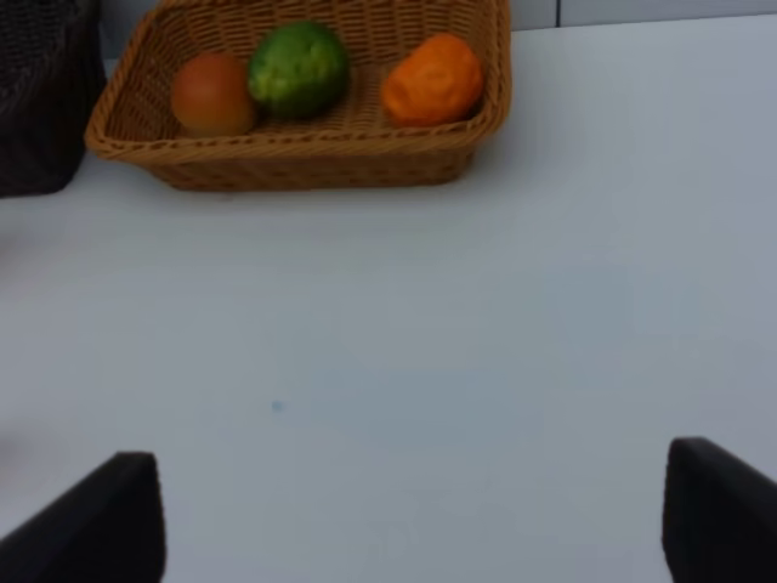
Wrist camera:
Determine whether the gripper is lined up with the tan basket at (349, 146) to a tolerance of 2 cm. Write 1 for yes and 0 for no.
0

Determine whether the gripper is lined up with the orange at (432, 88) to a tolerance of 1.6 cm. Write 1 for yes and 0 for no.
0

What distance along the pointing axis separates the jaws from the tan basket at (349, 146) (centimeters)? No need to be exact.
38

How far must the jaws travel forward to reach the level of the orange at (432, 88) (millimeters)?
413

